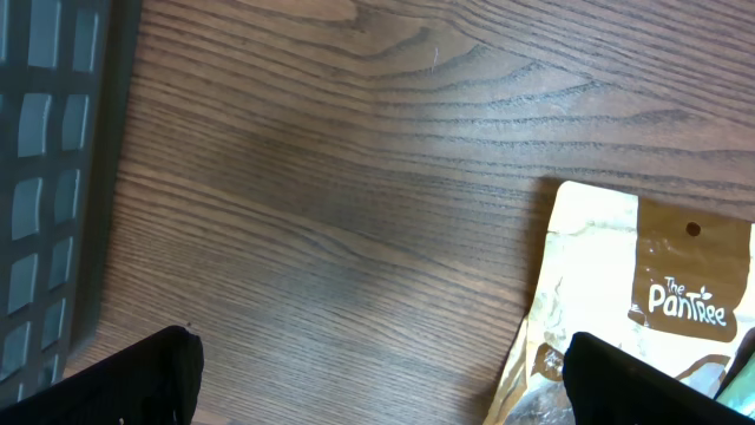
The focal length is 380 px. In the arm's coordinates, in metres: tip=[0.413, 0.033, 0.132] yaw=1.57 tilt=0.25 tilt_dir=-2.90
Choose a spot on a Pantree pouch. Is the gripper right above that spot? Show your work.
Pantree pouch: at (645, 285)
Going straight down, the gripper lands at: (392, 220)
Offset right in the image ~ 0.129 m
Offset up in the image ~ -0.021 m
Image right, in the arm's axes = (cos(yaw), sin(yaw)) = (cos(1.57), sin(1.57)) = (0.001, 1.000)
Image up, in the arm's axes = (-sin(yaw), cos(yaw)) = (-1.000, 0.001)
Move = offset right * image right + offset up * image up = 0.129 * (0.001, 1.000) + (-0.021) * (-1.000, 0.001) = (0.021, 0.129) m
Goal = tip + move = (0.413, 0.033) + (0.021, 0.129) = (0.434, 0.162) m
Distance to move = sqrt(0.021**2 + 0.129**2) = 0.131 m
Lined up (within 0.02 m)? 0.131 >= 0.02, so no
